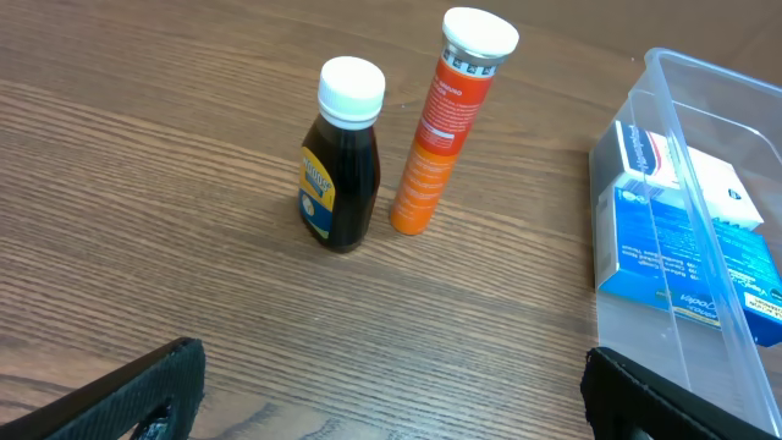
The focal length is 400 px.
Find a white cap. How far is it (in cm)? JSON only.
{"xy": [351, 91], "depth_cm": 17.2}
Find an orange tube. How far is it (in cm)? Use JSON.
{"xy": [446, 122], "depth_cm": 19.9}
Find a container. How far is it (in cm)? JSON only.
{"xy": [733, 355], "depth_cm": 16.0}
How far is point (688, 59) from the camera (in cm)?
30.3
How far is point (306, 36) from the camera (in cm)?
40.5
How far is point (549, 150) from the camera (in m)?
0.367
